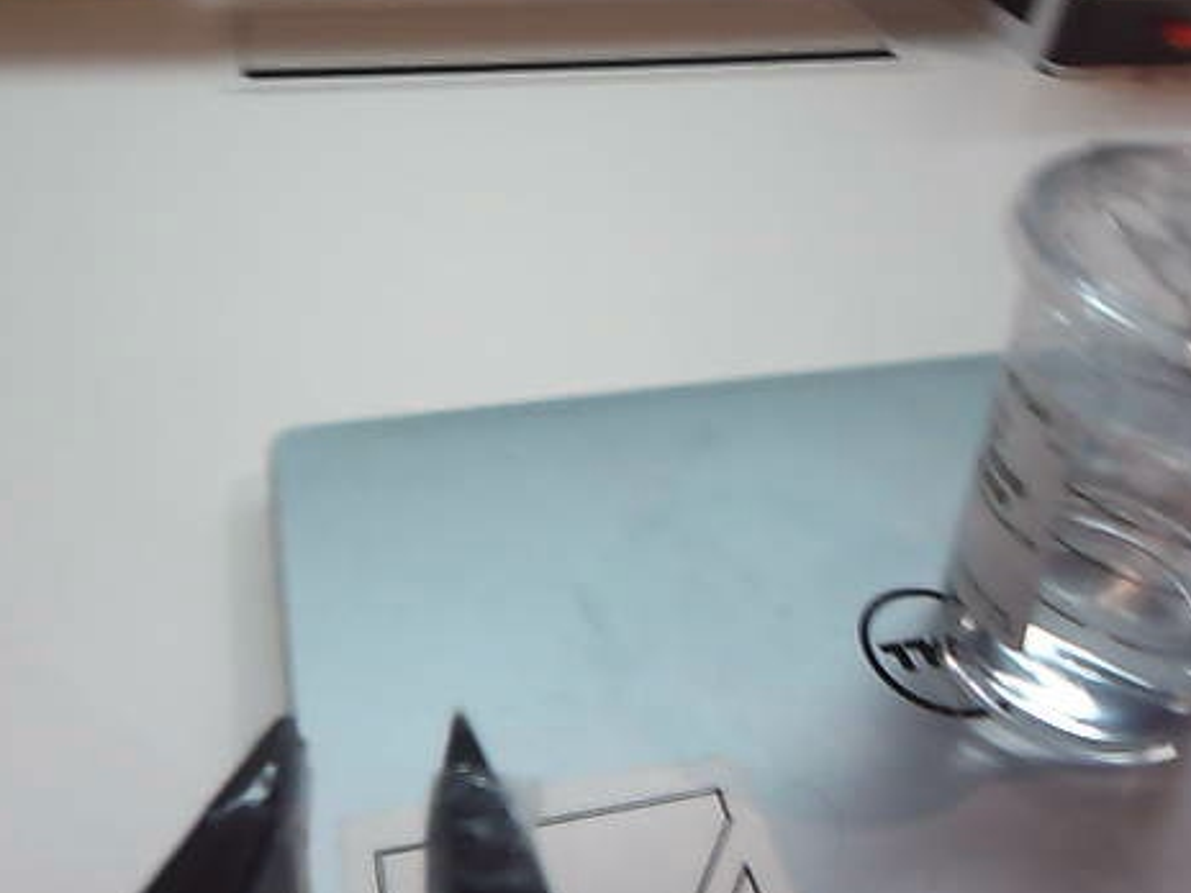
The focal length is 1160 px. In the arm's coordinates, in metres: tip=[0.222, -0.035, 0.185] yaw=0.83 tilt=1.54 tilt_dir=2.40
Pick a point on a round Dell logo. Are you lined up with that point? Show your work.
Round Dell logo: at (920, 647)
Spot straight below the gripper: below the image
Offset right in the image ≈ 0.121 m
Offset up in the image ≈ 0.147 m
Image right, in the arm's axes = (cos(yaw), sin(yaw)) = (cos(0.83), sin(0.83)) = (0.675, 0.738)
Image up, in the arm's axes = (-sin(yaw), cos(yaw)) = (-0.738, 0.675)
Move = offset right * image right + offset up * image up = 0.121 * (0.675, 0.738) + 0.147 * (-0.738, 0.675) = (-0.027, 0.189) m
Goal = tip + move = (0.222, -0.035) + (-0.027, 0.189) = (0.195, 0.154) m
Length of the move = sqrt((-0.027)^2 + 0.189^2) = 0.191 m
Lined up (within 0.02 m)? 0.191 >= 0.02, so no
